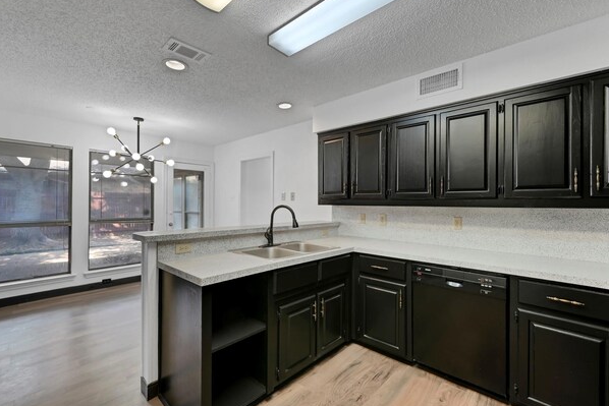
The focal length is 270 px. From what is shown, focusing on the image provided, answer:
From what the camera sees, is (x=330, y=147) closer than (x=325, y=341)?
No

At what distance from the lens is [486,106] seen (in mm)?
2231

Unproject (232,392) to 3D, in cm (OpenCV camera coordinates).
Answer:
(-50, 132, 190)

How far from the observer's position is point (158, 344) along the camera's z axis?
6.52 ft

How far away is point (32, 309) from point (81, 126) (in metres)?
2.69

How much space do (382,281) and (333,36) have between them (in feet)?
6.69

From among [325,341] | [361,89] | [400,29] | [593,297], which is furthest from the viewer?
[361,89]

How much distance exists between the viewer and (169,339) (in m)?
1.87

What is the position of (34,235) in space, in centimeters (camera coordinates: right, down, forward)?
(-394, 48, 394)

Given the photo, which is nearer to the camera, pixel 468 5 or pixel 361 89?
pixel 468 5

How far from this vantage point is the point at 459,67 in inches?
92.6

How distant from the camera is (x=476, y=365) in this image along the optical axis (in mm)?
2006

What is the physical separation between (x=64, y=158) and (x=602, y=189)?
6.10 meters

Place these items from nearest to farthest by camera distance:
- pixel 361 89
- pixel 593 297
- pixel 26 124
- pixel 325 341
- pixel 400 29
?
pixel 593 297 < pixel 400 29 < pixel 325 341 < pixel 361 89 < pixel 26 124

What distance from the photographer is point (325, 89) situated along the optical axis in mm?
2953

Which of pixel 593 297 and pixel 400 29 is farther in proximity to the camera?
pixel 400 29

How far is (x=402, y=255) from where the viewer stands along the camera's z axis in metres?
2.34

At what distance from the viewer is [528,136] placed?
6.73 ft

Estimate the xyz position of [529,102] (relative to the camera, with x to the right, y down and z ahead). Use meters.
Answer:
(1.65, -0.74, 2.05)

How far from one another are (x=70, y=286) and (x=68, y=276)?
0.16 m

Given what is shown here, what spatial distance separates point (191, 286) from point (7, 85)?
3.20 metres

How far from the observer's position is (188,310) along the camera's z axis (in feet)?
5.46

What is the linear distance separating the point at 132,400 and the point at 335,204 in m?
2.49
